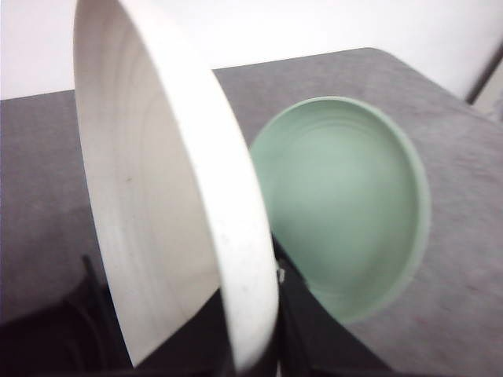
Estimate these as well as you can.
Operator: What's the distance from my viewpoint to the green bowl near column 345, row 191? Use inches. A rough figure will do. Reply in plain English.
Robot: 13in or so.
